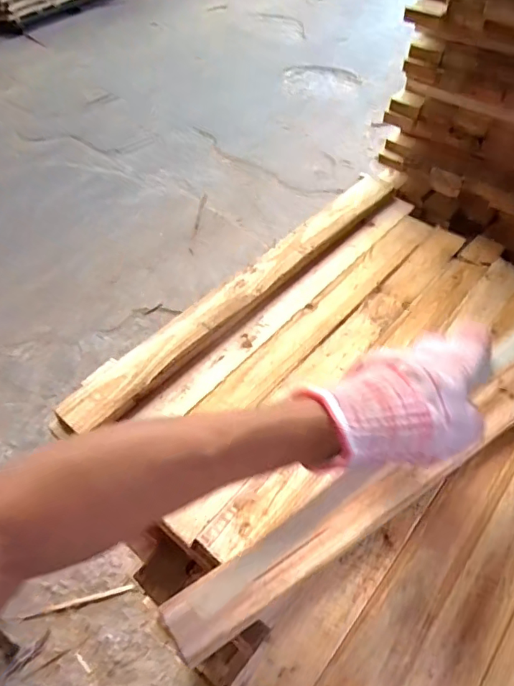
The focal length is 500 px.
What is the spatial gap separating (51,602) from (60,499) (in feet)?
4.058

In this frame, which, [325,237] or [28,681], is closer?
[325,237]

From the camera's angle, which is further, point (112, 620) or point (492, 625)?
point (112, 620)

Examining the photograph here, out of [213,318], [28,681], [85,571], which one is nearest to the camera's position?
[213,318]

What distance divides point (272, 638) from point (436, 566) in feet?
0.441

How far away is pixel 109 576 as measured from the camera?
4.494 feet

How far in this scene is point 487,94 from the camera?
21.84 inches

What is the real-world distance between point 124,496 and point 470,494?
28.4 centimetres

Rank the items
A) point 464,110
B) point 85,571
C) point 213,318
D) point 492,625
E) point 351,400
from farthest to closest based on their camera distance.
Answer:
point 85,571
point 464,110
point 213,318
point 492,625
point 351,400

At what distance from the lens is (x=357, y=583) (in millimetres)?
370

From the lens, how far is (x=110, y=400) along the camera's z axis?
0.446 m

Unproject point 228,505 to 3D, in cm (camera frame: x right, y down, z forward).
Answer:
(-2.3, 13.0, 40.2)

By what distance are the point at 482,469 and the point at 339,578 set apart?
0.159 metres

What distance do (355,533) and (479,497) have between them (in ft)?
0.383

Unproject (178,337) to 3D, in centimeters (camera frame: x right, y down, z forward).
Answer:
(-7.7, -0.5, 49.1)

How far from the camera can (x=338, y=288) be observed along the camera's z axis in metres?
0.563

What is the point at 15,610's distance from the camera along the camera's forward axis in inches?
48.68

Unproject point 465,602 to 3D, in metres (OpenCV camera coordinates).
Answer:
(0.151, 0.188, 0.363)

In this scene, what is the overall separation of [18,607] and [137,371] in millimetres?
1103

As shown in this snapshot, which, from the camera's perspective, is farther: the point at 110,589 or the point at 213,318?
the point at 110,589

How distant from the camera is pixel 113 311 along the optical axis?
6.557ft

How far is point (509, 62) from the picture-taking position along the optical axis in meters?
0.530

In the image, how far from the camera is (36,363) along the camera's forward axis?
5.772 ft
